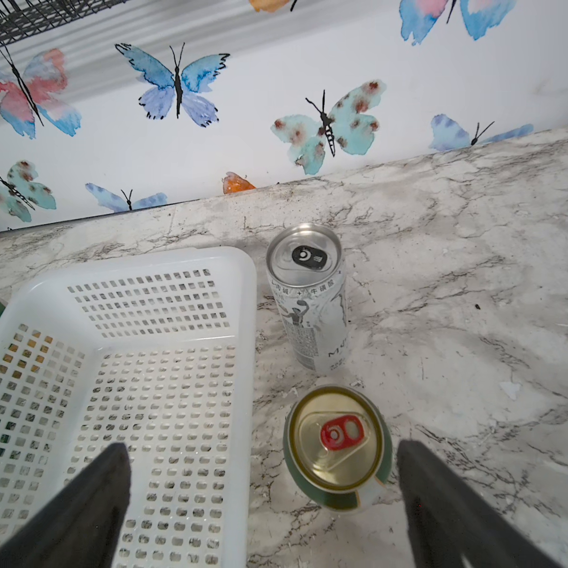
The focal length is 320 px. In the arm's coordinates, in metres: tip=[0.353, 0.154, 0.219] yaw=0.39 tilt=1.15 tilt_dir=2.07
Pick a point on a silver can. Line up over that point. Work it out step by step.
Silver can: pixel (312, 305)
Spot straight below the gripper: (318, 520)
Offset right in the picture ≈ 0.019 m
Offset up in the picture ≈ 0.106 m
Picture right, in the arm's axes = (cos(yaw), sin(yaw)) = (cos(0.39), sin(0.39)) = (0.925, 0.380)
Picture up, in the arm's axes = (-sin(yaw), cos(yaw)) = (-0.380, 0.925)
Move = offset right * picture right + offset up * picture up = 0.019 * (0.925, 0.380) + 0.106 * (-0.380, 0.925) = (-0.023, 0.105) m
Target = tip + move = (0.353, 0.154) + (-0.023, 0.105) = (0.330, 0.259) m
Distance to move = sqrt((-0.023)^2 + 0.105^2) = 0.107 m
Lined up to begin with (within 0.02 m)? 0.107 >= 0.02, so no
